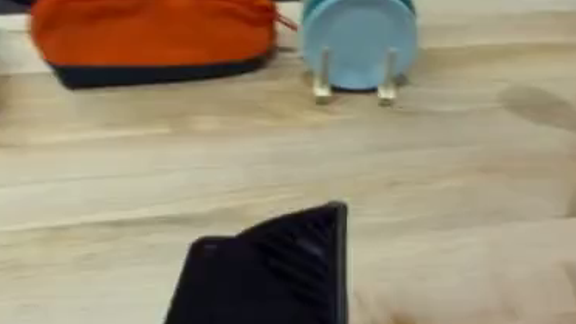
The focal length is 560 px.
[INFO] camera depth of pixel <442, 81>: 612 millimetres
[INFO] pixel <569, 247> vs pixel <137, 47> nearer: pixel <569, 247>
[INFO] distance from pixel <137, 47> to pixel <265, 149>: 163 millimetres
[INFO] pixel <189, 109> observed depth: 596 millimetres
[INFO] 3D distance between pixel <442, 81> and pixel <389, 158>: 122 millimetres
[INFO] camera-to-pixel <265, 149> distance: 568 millimetres
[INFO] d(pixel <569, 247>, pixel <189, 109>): 398 millimetres
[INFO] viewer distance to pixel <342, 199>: 535 millimetres
